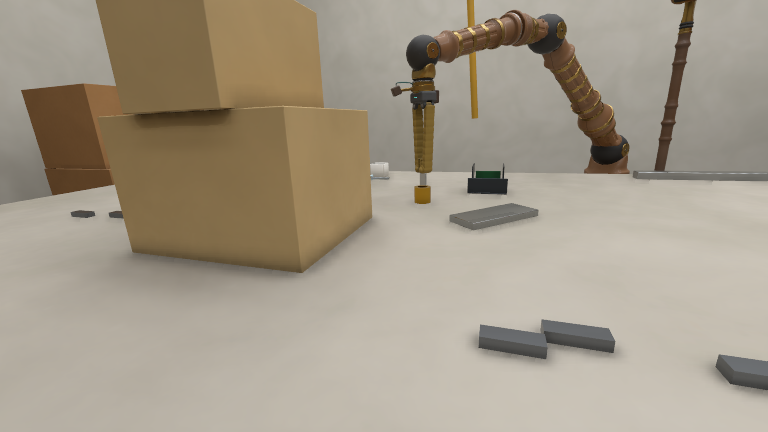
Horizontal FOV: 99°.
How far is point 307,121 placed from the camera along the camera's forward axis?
1.877 feet

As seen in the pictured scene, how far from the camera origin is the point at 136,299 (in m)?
0.513

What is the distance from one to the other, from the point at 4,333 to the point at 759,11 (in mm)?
4418

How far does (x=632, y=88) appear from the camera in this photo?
2.967 meters

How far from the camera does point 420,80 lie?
0.932 metres

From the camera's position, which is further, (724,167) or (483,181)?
(724,167)

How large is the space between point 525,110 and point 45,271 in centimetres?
354.1

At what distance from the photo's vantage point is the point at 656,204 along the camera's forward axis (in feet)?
3.057

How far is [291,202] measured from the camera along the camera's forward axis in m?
0.549

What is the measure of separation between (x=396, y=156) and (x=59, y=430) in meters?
3.660

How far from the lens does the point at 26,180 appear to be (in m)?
2.365

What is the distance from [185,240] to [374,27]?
353.1 centimetres

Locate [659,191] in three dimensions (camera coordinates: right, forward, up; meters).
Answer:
(0.901, 1.082, 0.080)

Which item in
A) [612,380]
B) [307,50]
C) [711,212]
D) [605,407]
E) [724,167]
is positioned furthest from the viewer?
[724,167]

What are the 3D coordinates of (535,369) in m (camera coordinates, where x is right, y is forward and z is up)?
(0.156, 0.341, -0.158)

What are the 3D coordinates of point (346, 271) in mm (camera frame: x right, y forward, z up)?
(-66, 583, -98)

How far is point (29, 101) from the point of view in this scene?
6.242ft

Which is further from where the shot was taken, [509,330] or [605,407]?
[509,330]

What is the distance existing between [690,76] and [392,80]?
104.47 inches

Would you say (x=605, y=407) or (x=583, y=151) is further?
(x=583, y=151)

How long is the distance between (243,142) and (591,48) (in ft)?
11.492

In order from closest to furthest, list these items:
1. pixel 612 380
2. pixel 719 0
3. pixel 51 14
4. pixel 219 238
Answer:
pixel 612 380, pixel 219 238, pixel 51 14, pixel 719 0

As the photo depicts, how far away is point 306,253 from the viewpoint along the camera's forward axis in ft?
1.943
